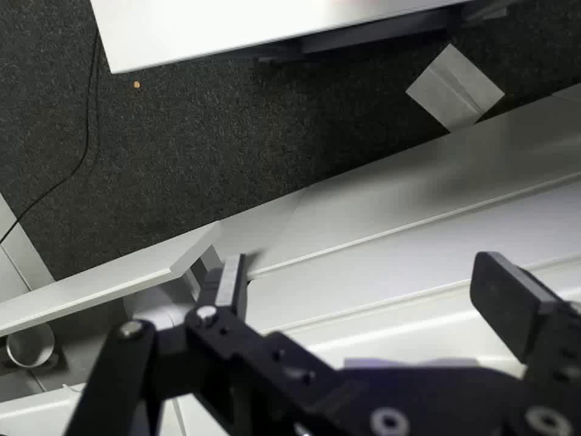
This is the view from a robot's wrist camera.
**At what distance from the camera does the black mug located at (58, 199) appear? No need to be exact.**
can't see any black mug

